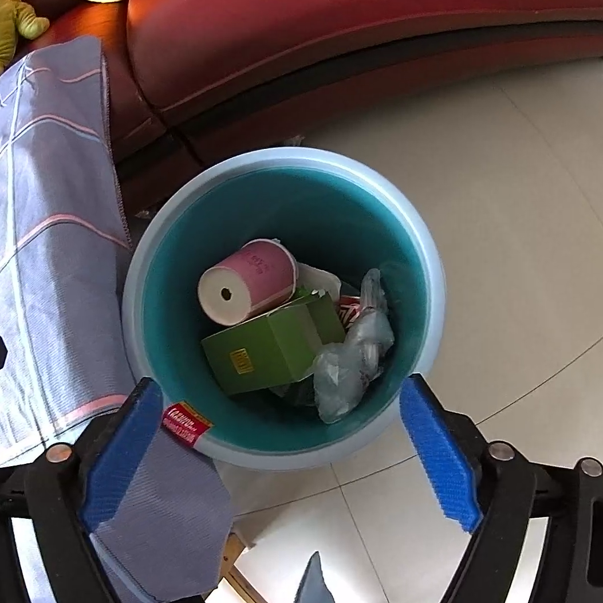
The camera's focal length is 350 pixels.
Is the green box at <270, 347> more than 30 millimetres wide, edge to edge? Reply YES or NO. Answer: YES.
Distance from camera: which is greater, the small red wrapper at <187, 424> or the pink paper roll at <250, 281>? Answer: The farther one is the pink paper roll.
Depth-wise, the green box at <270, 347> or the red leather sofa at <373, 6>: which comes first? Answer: It looks like the green box is nearer.
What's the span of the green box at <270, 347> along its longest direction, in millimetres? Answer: That's around 131 millimetres.
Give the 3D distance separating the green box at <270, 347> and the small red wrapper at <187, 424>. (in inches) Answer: Estimated: 3.7 inches.
